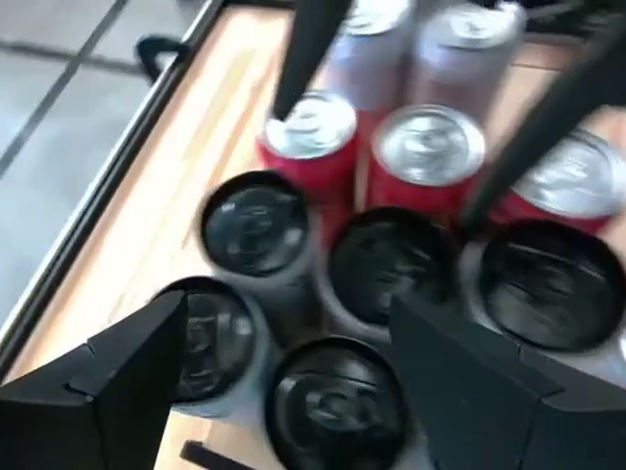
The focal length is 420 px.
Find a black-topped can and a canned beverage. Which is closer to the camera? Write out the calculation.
Black-topped can: pixel (231, 351), depth ~ 16.8 cm
Canned beverage: pixel (260, 223), depth ~ 19.1 cm
Comparison: 16.8 < 19.1
Closer: black-topped can
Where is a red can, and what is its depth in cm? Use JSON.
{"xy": [428, 142], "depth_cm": 23.0}
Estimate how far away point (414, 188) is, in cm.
22.3
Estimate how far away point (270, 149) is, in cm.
25.2
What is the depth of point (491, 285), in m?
0.162
